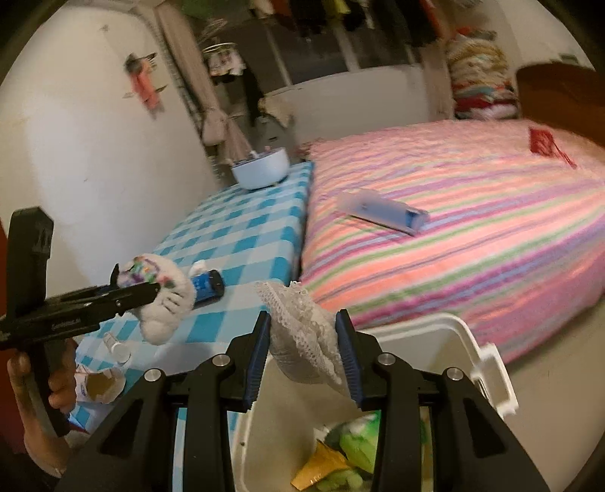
* **Euclidean the spot at (236,427)–the white bin at (469,341):** 0.22 m
* **Euclidean the spot at (408,117)–the spot at (178,103):** 2.40 m
* **Euclidean the spot at (408,110)–the spot at (151,340):** 2.99 m
* **Euclidean the spot at (254,133)–the spot at (413,77):** 1.98 m
